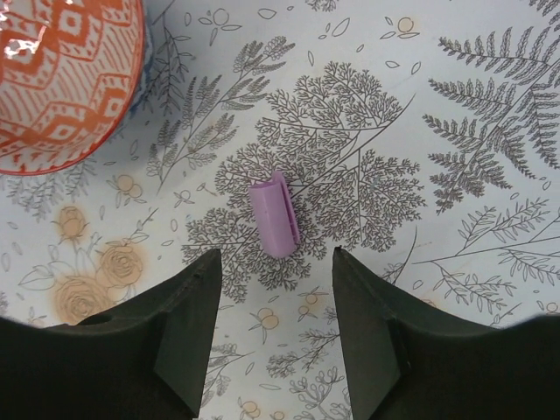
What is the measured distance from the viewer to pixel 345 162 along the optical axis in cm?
18.9

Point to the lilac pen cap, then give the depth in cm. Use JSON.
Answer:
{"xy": [276, 213], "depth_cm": 17.6}

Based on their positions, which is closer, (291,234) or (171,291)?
(171,291)

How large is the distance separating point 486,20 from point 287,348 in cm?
21.1

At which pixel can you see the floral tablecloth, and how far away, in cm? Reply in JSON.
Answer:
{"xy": [438, 131], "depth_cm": 18.1}

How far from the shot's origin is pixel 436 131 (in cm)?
18.2

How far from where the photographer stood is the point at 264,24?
0.578 ft

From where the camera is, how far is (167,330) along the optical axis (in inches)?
3.07

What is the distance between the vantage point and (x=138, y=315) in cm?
7.9

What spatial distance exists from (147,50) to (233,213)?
95 millimetres

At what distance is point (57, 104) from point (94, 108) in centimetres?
2.1

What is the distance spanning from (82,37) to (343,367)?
23.9cm

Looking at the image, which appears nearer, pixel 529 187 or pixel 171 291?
pixel 171 291

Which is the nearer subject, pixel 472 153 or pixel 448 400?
pixel 448 400

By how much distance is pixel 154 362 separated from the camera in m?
0.070

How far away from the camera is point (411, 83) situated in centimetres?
17.7

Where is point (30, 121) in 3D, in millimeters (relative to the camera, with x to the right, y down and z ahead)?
(-127, -47, 173)

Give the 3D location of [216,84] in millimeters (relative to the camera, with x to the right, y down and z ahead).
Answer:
(-34, -70, 185)

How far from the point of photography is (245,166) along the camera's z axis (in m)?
0.193

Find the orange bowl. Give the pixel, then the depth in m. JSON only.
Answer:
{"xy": [60, 79], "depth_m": 0.180}
